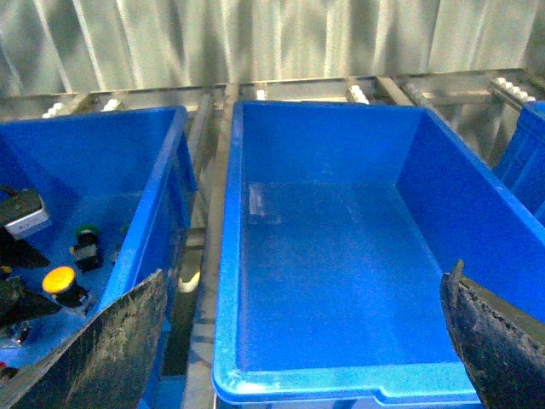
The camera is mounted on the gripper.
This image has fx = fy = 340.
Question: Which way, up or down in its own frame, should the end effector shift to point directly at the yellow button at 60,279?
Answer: down

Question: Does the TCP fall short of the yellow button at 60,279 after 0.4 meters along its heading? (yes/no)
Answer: no

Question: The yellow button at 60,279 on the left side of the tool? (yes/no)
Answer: yes

